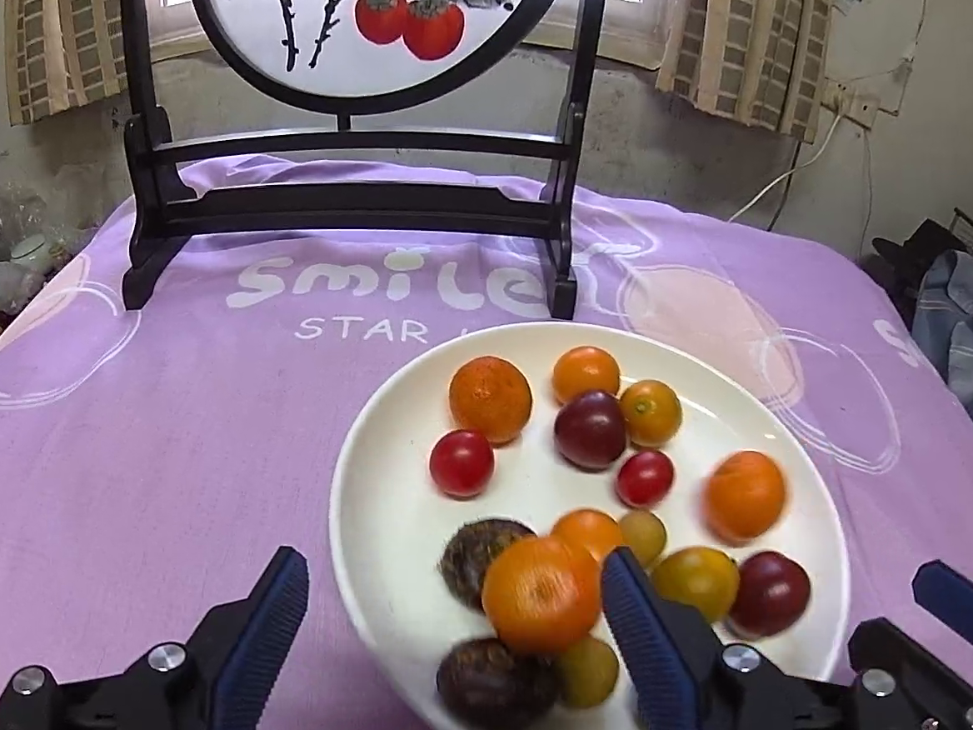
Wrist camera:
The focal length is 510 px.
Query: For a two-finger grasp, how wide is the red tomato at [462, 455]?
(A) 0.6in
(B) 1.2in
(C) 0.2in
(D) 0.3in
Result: (B) 1.2in
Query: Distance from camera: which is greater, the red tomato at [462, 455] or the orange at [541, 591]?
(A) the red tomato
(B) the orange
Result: (A) the red tomato
